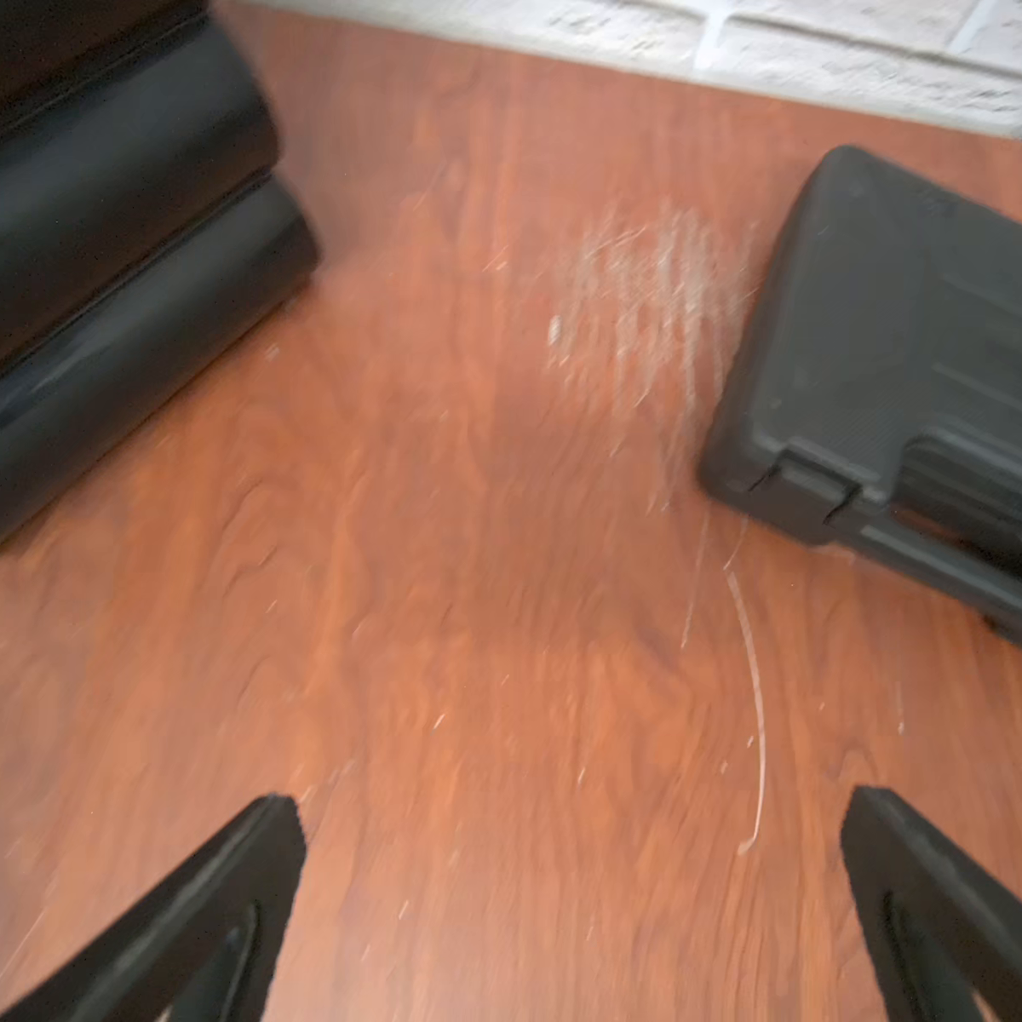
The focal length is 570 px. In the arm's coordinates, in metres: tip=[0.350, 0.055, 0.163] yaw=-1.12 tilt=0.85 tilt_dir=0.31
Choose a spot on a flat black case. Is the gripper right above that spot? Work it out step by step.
Flat black case: at (1007, 416)
Where the gripper would land: (524, 781)
Offset right in the picture ≈ 0.209 m
Offset up in the picture ≈ 0.145 m
Picture right, in the arm's axes = (cos(yaw), sin(yaw)) = (cos(-1.12), sin(-1.12)) = (0.436, -0.900)
Picture up, in the arm's axes = (-sin(yaw), cos(yaw)) = (0.900, 0.436)
Move = offset right · picture right + offset up · picture up = 0.209 · (0.436, -0.900) + 0.145 · (0.900, 0.436) = (0.222, -0.125) m
New position = tip + move = (0.350, 0.055) + (0.222, -0.125) = (0.572, -0.070) m
Distance to move = √(0.222² + (-0.125)²) = 0.255 m
Lined up (within 0.02 m)? 0.255 ≥ 0.02, so no
